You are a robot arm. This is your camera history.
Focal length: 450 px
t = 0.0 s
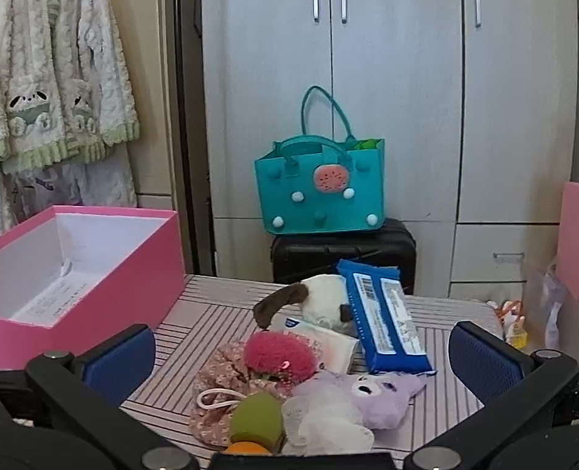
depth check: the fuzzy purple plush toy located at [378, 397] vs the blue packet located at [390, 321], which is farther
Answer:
The blue packet
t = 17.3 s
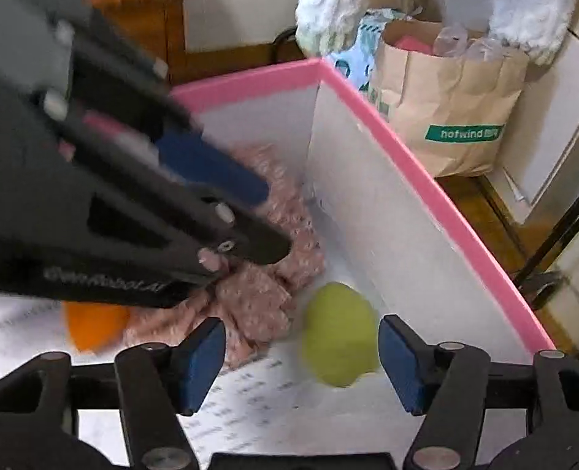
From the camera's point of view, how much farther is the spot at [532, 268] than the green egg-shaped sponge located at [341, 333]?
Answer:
Around 0.552 m
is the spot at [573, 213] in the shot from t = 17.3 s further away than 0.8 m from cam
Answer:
No
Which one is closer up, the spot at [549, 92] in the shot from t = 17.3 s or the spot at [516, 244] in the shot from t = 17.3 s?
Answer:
The spot at [549, 92] in the shot from t = 17.3 s
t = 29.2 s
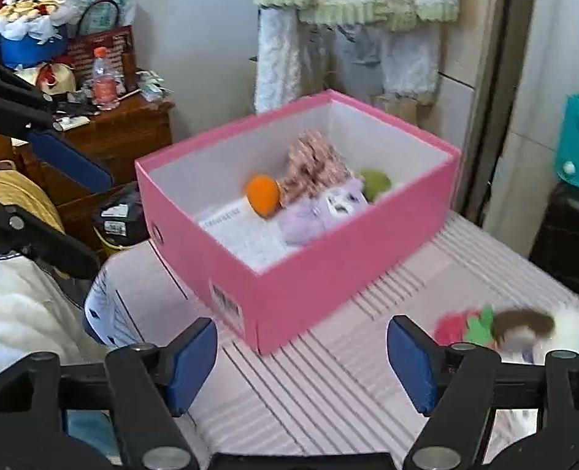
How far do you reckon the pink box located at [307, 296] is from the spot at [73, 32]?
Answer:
Around 1.190 m
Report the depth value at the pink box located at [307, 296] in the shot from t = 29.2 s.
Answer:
Around 0.389 m
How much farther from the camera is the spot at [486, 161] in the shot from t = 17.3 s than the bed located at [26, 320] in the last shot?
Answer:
0.281 m
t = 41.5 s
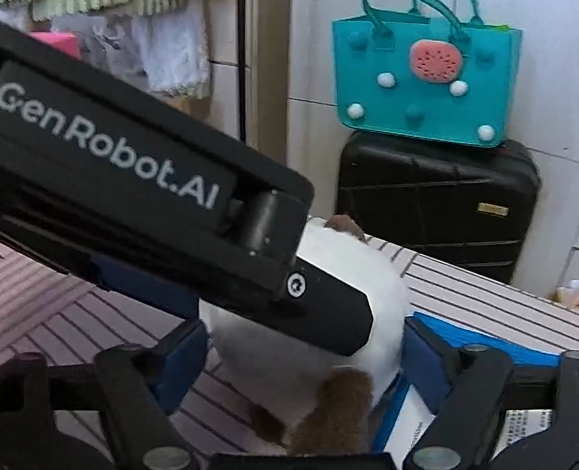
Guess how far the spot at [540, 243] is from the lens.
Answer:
Around 0.897 m
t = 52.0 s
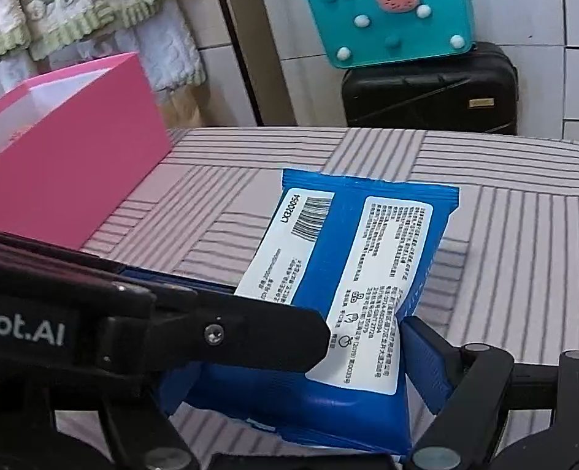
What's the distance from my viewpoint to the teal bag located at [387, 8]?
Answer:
Around 0.739 m
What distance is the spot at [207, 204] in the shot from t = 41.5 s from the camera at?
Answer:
Around 0.062 m
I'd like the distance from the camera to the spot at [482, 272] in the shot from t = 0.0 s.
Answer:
Around 1.278 m
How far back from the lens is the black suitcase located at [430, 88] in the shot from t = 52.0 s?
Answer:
Around 0.795 m
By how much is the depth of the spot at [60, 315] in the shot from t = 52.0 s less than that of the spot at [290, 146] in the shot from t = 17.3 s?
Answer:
0.180 m
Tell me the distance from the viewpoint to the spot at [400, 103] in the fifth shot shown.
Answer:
Around 0.833 m
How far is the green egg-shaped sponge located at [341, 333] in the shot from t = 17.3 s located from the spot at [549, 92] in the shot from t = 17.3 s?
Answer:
Around 0.982 m
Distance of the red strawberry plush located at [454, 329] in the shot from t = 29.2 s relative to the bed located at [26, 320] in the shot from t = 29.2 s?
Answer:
Around 0.695 m
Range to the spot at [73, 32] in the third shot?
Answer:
Around 1.144 m
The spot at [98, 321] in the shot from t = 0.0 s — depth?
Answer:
Around 0.380 m
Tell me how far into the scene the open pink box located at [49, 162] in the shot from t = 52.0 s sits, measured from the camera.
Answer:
Around 0.312 m
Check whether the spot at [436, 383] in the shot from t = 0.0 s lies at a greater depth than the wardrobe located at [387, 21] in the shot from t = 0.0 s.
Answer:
No
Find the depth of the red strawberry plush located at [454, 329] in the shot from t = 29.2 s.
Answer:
Around 0.380 m
